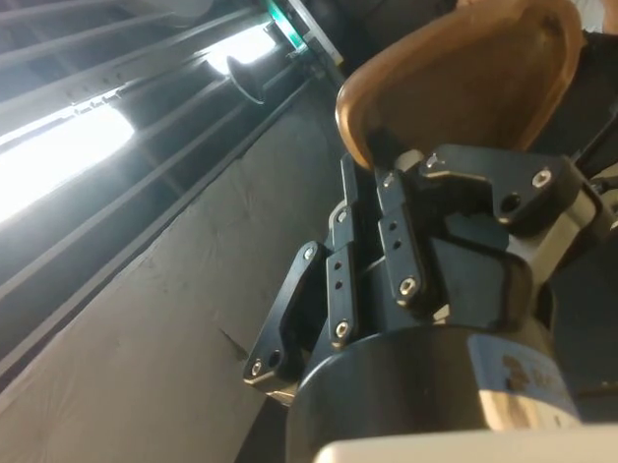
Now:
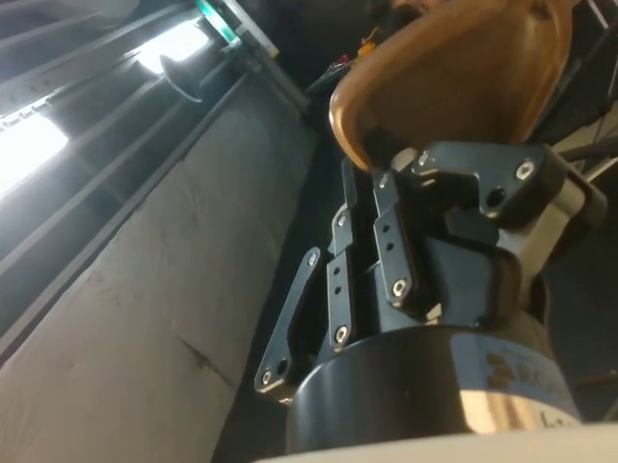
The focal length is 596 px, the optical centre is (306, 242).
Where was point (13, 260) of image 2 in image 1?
[73, 239]
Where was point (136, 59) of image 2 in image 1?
[205, 59]
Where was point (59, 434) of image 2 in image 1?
[99, 409]
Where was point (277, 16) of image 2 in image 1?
[345, 24]
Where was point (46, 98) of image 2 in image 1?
[117, 90]
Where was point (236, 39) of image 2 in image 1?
[303, 45]
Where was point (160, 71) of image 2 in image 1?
[227, 72]
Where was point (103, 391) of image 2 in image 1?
[144, 372]
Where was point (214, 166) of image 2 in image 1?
[269, 167]
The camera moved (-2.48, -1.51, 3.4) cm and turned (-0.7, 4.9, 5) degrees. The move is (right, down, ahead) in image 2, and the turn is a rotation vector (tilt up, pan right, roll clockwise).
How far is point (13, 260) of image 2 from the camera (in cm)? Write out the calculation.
Same point in image 1: (73, 239)
Lens distortion: small
Without the rotation = (73, 239) rotated by (0.7, -4.9, -5) degrees = (12, 255)
Disparity in y = 255 − 260 = -5 px, too small to triangulate
Depth ≈ 201.7 cm
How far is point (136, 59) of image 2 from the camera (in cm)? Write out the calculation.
Same point in image 1: (205, 59)
Lens distortion: small
Without the rotation = (205, 59) rotated by (0.7, -4.9, -5) degrees = (135, 59)
Disparity in x = 135 − 136 = -1 px, too small to triangulate
Depth ≈ 324.1 cm
